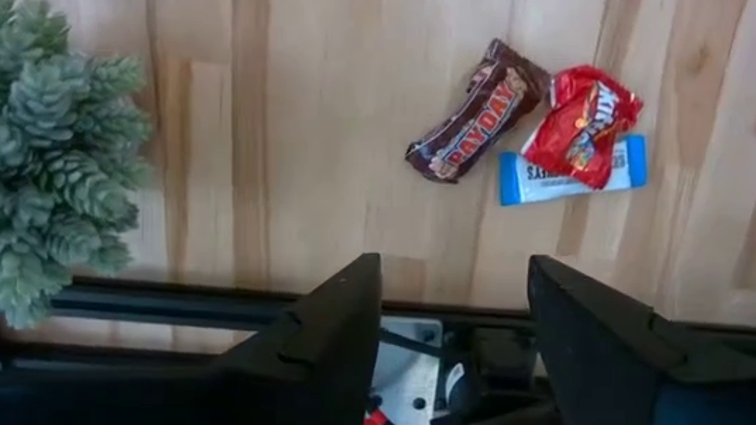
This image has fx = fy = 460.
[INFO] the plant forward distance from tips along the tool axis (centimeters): 8
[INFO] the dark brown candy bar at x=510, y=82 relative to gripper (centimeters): 4 to the right, 3 up, 17 forward
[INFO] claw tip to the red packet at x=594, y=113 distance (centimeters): 19
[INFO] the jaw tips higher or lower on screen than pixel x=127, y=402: higher
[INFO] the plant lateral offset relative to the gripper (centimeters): 15 to the left
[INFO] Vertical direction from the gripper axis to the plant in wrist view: up
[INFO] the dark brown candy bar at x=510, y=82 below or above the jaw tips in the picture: above
